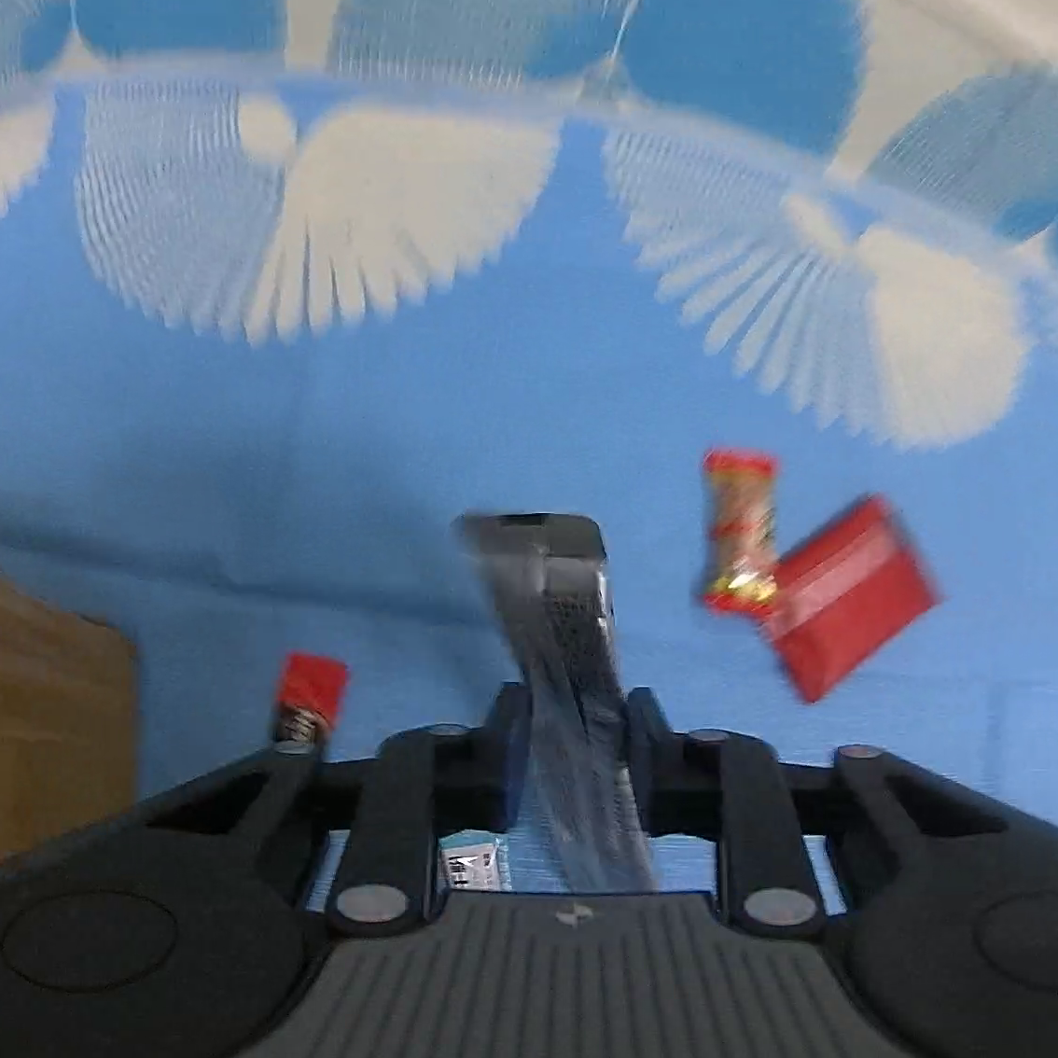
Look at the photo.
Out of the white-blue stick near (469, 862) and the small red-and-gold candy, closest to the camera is the white-blue stick.
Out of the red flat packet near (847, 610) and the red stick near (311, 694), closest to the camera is the red stick.
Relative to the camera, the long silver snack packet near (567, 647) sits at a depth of 138 millimetres.
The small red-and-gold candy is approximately 26 millimetres in width.
